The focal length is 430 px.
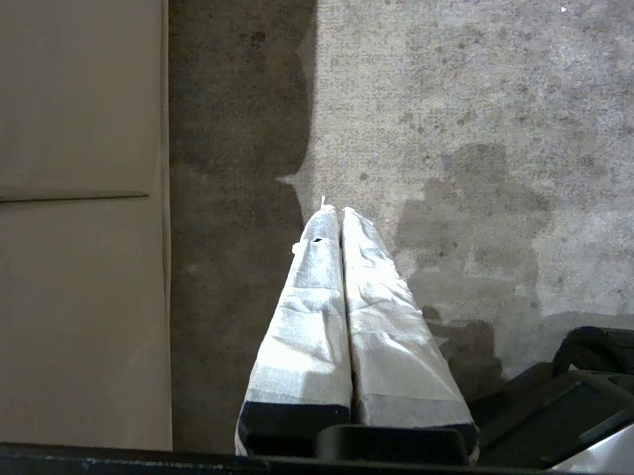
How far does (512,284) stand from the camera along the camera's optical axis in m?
0.541

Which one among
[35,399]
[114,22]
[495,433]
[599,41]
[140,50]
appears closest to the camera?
[35,399]

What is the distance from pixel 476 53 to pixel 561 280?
0.295 meters

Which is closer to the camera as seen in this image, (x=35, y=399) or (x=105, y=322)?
(x=35, y=399)

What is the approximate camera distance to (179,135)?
0.522 m

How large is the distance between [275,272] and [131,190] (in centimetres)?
25.7

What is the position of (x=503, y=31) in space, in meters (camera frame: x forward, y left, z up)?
(0.509, -0.216, 0.240)

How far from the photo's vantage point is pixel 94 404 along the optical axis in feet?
0.800

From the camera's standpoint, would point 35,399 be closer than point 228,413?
Yes

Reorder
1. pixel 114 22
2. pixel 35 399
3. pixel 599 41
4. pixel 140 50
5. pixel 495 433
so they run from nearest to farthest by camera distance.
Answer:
pixel 35 399 → pixel 114 22 → pixel 140 50 → pixel 495 433 → pixel 599 41

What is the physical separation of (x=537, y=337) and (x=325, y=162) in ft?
1.133

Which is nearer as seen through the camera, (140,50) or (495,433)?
(140,50)

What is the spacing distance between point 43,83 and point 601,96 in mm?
571

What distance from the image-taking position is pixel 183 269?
1.770 feet

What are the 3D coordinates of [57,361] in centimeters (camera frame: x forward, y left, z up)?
(20.8, 13.1, -6.3)

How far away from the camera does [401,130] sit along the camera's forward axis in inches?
20.58

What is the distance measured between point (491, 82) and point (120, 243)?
45.1cm

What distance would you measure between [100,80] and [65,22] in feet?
0.148

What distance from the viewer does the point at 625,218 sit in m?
0.531

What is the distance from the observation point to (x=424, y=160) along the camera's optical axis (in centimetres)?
52.6

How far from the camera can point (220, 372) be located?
555 millimetres

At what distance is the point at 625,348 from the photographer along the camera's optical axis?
0.451 metres

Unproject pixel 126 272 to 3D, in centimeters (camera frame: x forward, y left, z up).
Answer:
(29.7, 13.5, -2.5)
